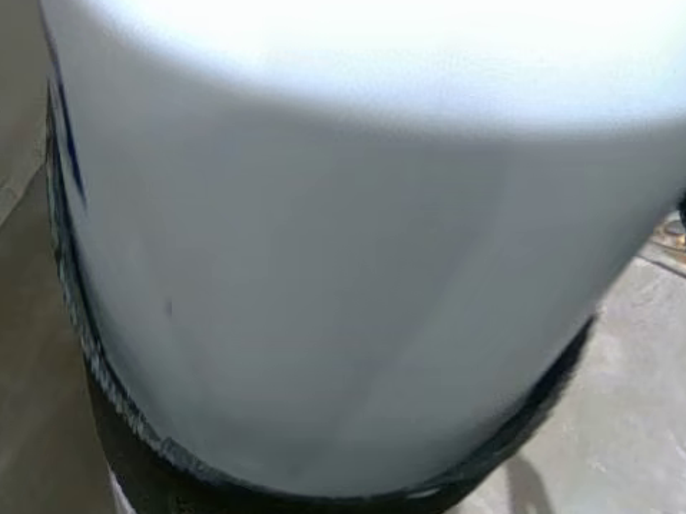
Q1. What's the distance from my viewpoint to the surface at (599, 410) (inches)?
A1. The depth is 12.5 inches.

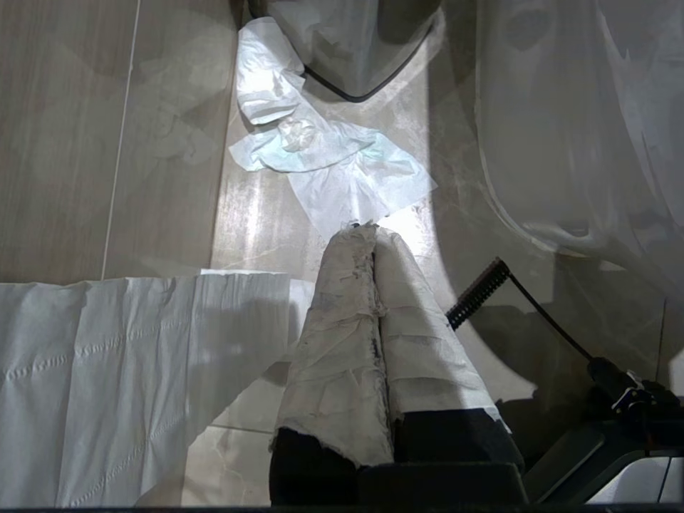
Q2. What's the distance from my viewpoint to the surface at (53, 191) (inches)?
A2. The depth is 10.3 inches.

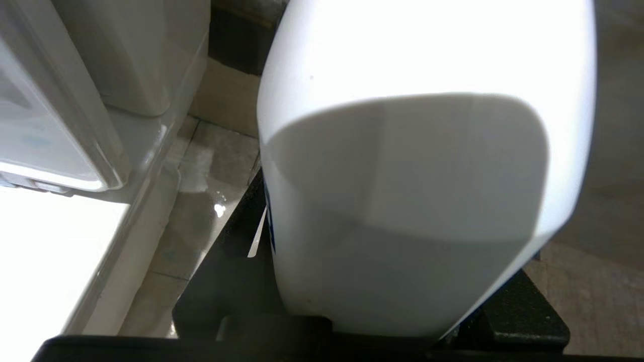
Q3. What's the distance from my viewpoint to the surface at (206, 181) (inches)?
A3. The depth is 31.2 inches.

